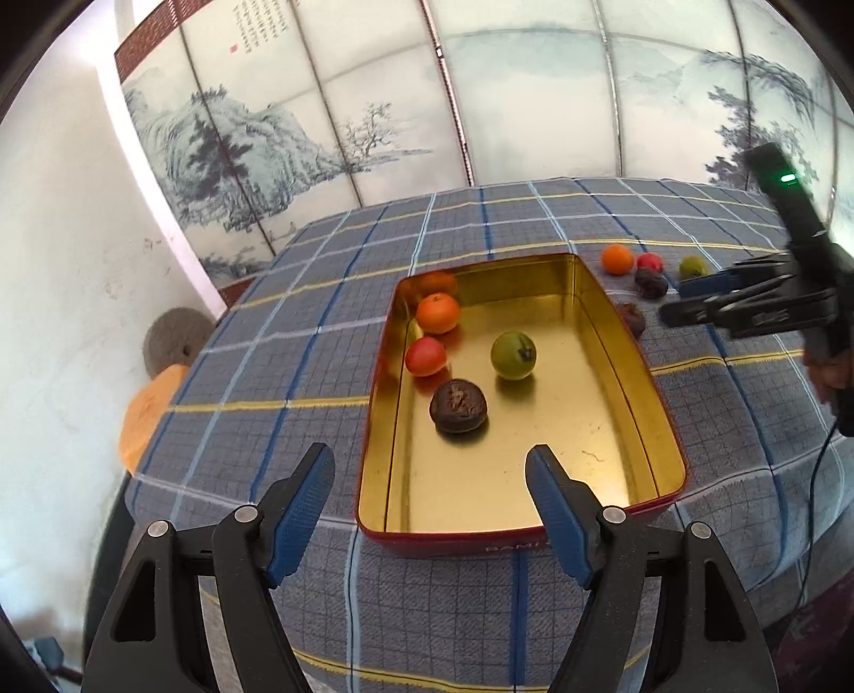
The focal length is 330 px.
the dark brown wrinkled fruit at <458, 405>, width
0.039 m
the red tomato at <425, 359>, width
0.033 m
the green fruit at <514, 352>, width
0.034 m
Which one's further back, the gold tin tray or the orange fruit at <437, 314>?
The orange fruit
